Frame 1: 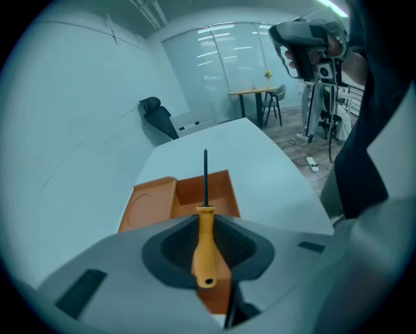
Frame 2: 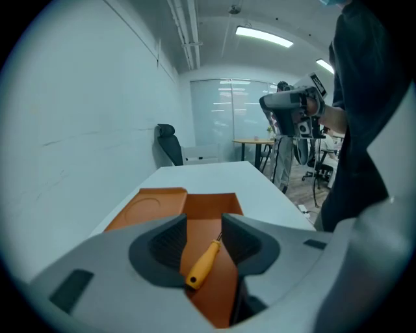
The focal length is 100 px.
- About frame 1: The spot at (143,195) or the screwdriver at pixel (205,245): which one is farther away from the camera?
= spot at (143,195)
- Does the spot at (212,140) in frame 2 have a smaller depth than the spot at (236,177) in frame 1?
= no
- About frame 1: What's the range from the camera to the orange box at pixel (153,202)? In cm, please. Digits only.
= 19.2
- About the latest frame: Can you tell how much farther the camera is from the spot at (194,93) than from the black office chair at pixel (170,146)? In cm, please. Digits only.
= 102.6
